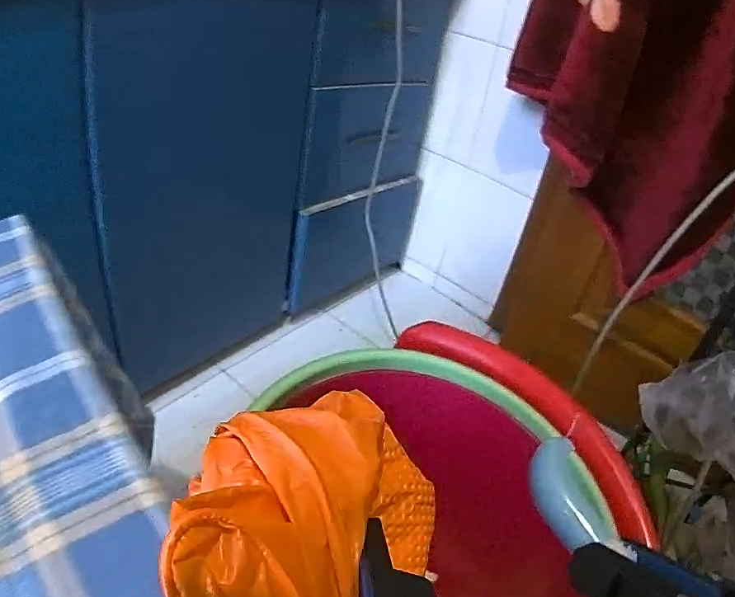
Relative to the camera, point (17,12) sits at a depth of 37.6 centimetres.
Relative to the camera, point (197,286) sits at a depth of 81.3 centimetres.
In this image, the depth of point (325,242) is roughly 102.5 centimetres.
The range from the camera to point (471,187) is 113.1 centimetres.
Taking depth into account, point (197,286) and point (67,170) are 33.1 centimetres apart.
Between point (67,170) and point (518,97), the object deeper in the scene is point (518,97).
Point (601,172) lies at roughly 78.9 centimetres from the camera.
